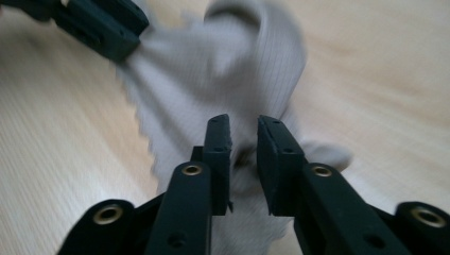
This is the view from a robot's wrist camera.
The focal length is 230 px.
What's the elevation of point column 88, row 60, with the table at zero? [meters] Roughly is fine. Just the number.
0.00
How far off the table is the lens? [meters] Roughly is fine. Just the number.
0.13
